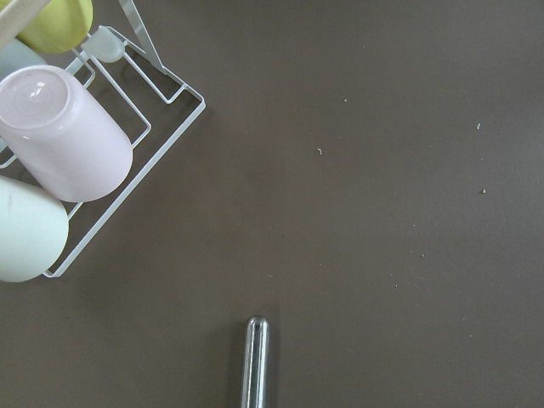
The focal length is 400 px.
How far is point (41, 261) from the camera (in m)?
0.29
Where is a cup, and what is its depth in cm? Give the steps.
Position in the image: (66, 140)
Endpoints: (25, 164), (96, 101)
Size in pixels = √((96 − 25)² + (164 − 101)²) = 95 px
Real size ≈ 6.3 cm
Distance from the camera = focal length × real size / size in pixels = 400 × 6.3 / 95 = 26.5 cm
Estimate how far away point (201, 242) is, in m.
0.40
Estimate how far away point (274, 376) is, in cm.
37.8
